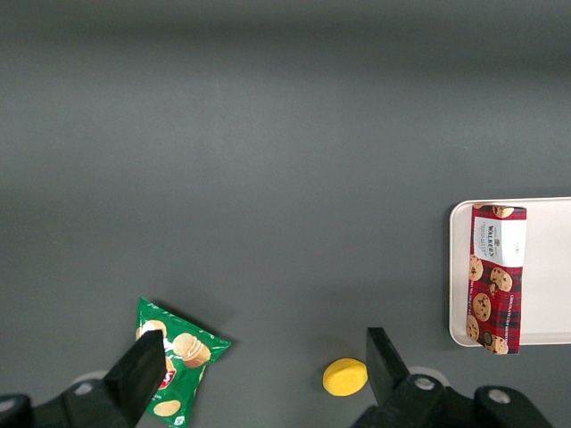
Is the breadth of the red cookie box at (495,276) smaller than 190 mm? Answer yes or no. yes
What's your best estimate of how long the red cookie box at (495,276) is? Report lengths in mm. about 236 mm
